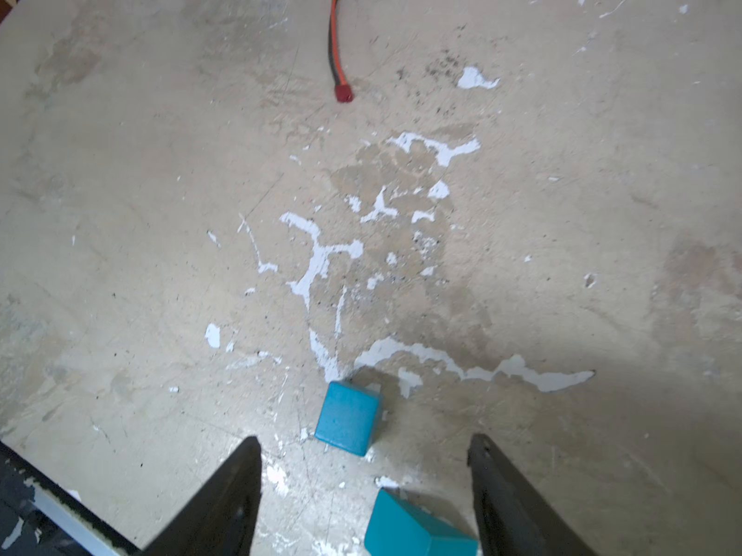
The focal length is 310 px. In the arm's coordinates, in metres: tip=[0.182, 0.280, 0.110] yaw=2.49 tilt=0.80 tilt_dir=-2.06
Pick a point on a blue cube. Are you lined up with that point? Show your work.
Blue cube: pixel (348, 417)
Spot straight below the gripper: (388, 420)
Offset right in the picture ≈ -0.019 m
Offset up in the picture ≈ 0.004 m
Picture right, in the arm's axes = (cos(yaw), sin(yaw)) = (cos(2.49), sin(2.49)) = (-0.795, 0.606)
Picture up, in the arm's axes = (-sin(yaw), cos(yaw)) = (-0.606, -0.795)
Move = offset right × picture right + offset up × picture up = -0.019 × (-0.795, 0.606) + 0.004 × (-0.606, -0.795) = (0.013, -0.015) m
Goal = tip + move = (0.182, 0.280) + (0.013, -0.015) = (0.195, 0.265) m
Length of the move = √(0.013² + (-0.015)²) = 0.01985 m
Lined up (within 0.02 m)? 0.01985 < 0.02, so yes
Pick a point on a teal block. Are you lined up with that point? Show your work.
Teal block: pixel (415, 529)
Spot straight below the gripper: (388, 420)
Offset right in the picture ≈ 0.014 m
Offset up in the picture ≈ -0.046 m
Picture right, in the arm's axes = (cos(yaw), sin(yaw)) = (cos(2.49), sin(2.49)) = (-0.795, 0.606)
Picture up, in the arm's axes = (-sin(yaw), cos(yaw)) = (-0.606, -0.795)
Move = offset right × picture right + offset up × picture up = 0.014 × (-0.795, 0.606) + (-0.046) × (-0.606, -0.795) = (0.017, 0.045) m
Goal = tip + move = (0.182, 0.280) + (0.017, 0.045) = (0.199, 0.325) m
Length of the move = √(0.017² + 0.045²) = 0.048 m
Lined up (within 0.02 m)? 0.048 ≥ 0.02, so no
